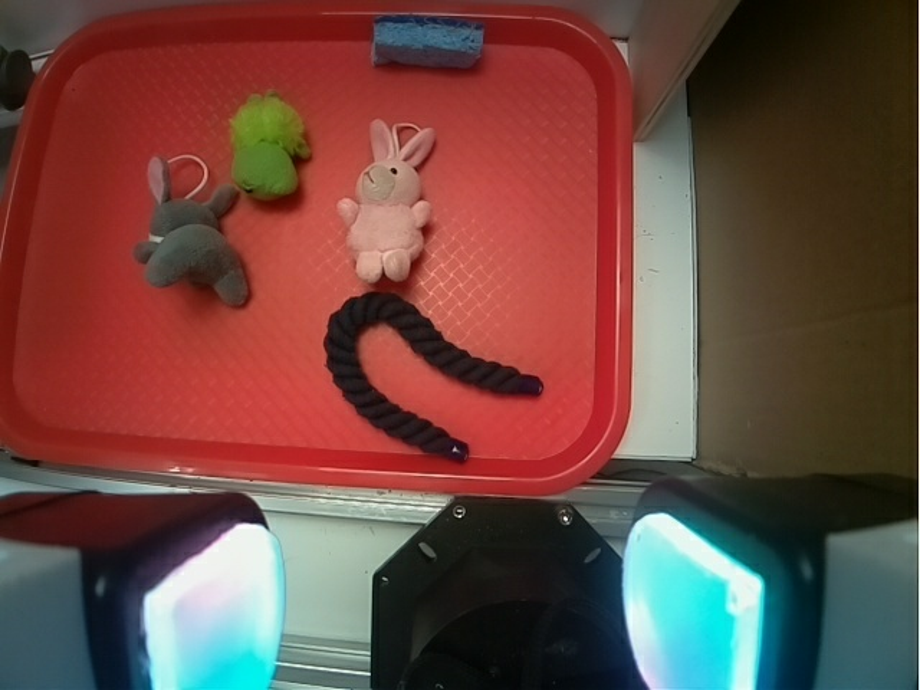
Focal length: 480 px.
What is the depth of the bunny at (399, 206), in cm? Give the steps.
Real span ≈ 4.2 cm
Endpoints: (357, 199), (430, 211)
Apparent span = √((430 − 357)² + (211 − 199)²) = 74 px
Distance = focal length × real span / apparent span = 480 × 4.2 / 74 = 27.2 cm
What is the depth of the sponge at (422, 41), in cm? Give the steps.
Real span ≈ 6.8 cm
Endpoints: (372, 39), (481, 45)
Apparent span = √((481 − 372)² + (45 − 39)²) = 109 px
Distance = focal length × real span / apparent span = 480 × 6.8 / 109 = 29.9 cm
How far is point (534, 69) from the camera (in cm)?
30.3
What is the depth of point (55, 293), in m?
0.300
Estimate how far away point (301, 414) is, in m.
0.286
